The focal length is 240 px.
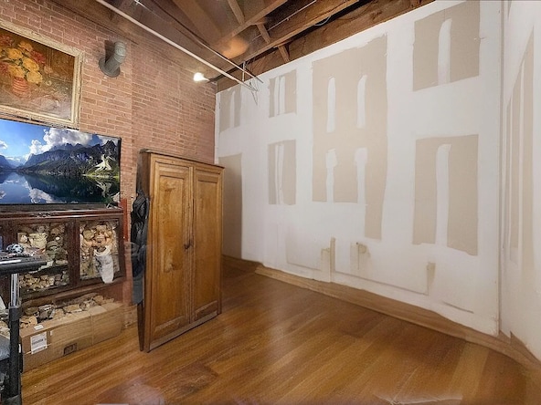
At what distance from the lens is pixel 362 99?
263 centimetres

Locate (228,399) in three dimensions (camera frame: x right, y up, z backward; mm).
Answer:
(-259, -1184, -1427)

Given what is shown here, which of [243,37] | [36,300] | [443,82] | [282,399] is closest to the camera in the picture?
[282,399]

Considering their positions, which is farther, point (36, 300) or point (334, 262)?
point (334, 262)

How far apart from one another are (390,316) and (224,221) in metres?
2.59

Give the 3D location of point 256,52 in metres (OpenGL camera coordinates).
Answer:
(-0.19, 1.93, -3.06)

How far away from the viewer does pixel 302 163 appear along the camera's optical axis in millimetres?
3111

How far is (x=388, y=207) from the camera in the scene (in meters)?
2.48

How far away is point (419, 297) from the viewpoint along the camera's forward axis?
2.33m

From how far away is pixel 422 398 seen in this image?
147 centimetres

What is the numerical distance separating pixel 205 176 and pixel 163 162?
1.57 feet

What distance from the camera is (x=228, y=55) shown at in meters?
2.88

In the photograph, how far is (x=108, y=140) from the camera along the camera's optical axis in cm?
213

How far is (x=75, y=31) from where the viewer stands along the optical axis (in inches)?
77.5

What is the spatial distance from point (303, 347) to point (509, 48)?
2.68 metres

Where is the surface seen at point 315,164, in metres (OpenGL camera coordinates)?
(0.55, 0.47, -2.99)

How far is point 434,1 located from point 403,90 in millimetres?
754

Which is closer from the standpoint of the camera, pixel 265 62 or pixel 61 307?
pixel 61 307

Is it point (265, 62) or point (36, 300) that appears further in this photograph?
point (265, 62)

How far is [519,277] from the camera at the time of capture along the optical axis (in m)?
1.55

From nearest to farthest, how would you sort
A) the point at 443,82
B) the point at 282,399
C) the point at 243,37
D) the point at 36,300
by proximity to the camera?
the point at 282,399, the point at 36,300, the point at 443,82, the point at 243,37

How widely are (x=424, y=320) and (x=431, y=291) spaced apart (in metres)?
0.29

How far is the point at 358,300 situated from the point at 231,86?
334cm
